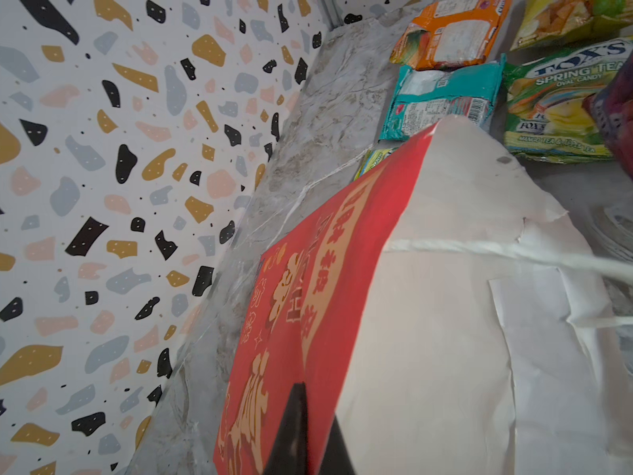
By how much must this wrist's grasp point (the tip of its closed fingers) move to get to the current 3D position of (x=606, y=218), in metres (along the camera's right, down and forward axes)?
(0.292, -0.072, 0.177)

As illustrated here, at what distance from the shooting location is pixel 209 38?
443mm

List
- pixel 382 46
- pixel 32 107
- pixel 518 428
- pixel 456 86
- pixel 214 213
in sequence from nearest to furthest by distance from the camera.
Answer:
pixel 518 428 → pixel 32 107 → pixel 456 86 → pixel 214 213 → pixel 382 46

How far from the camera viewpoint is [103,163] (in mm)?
351

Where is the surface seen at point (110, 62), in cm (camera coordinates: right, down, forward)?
(-26.4, -20.9, 34.4)

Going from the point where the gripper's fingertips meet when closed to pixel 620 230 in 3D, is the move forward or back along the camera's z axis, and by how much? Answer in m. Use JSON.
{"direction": "forward", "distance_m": 0.168}

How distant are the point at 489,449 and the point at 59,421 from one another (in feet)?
1.68

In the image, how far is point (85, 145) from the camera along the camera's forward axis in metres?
0.33

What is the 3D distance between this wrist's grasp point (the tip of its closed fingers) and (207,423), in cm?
37.3

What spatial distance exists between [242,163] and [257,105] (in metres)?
0.12

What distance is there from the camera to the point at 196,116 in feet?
1.46

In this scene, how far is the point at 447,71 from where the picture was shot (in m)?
0.43

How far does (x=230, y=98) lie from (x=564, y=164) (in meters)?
0.50

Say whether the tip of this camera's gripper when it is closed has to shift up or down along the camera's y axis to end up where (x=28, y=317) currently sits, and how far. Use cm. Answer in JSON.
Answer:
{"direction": "down", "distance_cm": 3.5}

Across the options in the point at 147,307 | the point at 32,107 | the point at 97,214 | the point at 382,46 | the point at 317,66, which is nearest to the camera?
the point at 32,107

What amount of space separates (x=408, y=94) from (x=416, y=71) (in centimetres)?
5.6

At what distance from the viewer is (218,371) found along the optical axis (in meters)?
0.40

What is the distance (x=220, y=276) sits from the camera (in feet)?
1.59

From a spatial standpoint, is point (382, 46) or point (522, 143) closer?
point (522, 143)

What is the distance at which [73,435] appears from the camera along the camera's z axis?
0.36 metres

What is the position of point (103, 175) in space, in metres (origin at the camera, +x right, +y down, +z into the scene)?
(-0.285, -0.077, 0.352)

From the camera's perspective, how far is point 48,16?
296mm

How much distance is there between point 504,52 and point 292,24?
41.2 cm

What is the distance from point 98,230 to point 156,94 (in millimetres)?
199

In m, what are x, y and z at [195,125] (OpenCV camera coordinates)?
(-0.202, -0.173, 0.443)

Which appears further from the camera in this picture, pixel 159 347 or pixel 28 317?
pixel 159 347
